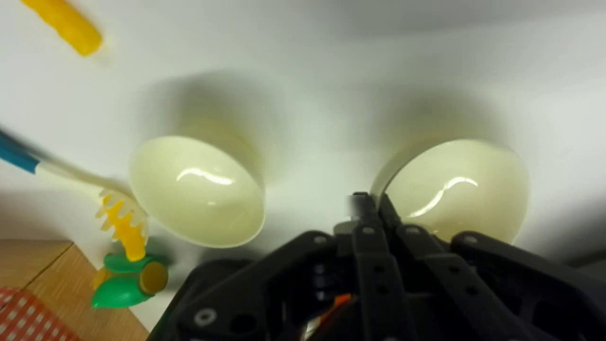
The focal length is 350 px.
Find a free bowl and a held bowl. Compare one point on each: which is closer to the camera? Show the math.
Free bowl: pixel (196, 189), depth: about 24.1 cm
Held bowl: pixel (467, 189), depth: about 18.7 cm
Comparison: 18.7 < 24.1
Answer: held bowl
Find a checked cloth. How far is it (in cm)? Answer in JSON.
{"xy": [33, 317], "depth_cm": 29.0}
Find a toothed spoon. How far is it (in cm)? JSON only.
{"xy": [70, 180], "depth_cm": 26.1}
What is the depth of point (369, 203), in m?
0.153
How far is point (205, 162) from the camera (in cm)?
23.0
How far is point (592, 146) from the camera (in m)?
0.170
